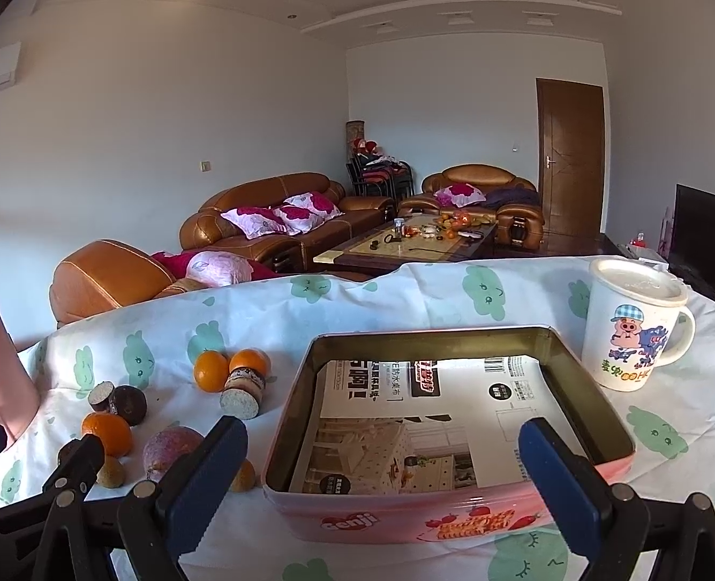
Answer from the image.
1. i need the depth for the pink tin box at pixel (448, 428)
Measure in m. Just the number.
0.213
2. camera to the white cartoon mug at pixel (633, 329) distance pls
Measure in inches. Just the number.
7.4
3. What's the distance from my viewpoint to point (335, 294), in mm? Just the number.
318
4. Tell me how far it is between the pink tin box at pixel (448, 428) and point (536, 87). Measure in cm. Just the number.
457.8
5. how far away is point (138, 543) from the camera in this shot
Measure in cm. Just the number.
3.9
